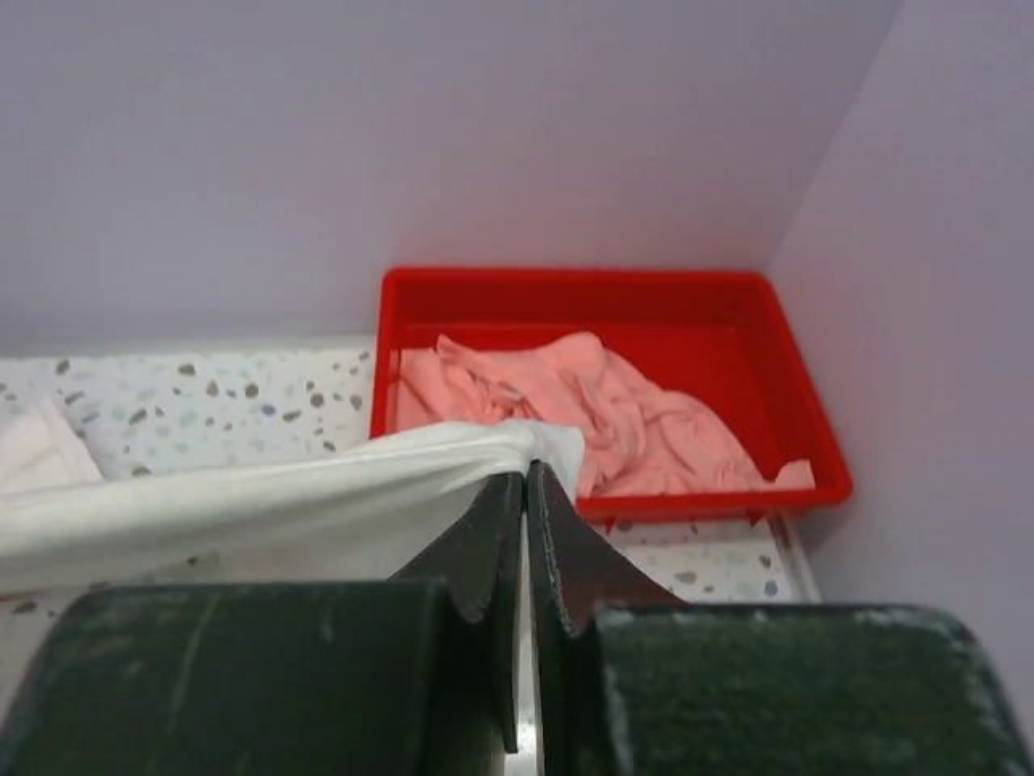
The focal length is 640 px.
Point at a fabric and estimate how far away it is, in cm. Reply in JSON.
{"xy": [655, 440], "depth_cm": 64.9}
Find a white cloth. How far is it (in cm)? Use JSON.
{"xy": [113, 529], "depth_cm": 15.0}
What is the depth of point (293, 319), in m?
0.717
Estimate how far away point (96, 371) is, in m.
0.668
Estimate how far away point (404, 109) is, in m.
0.540
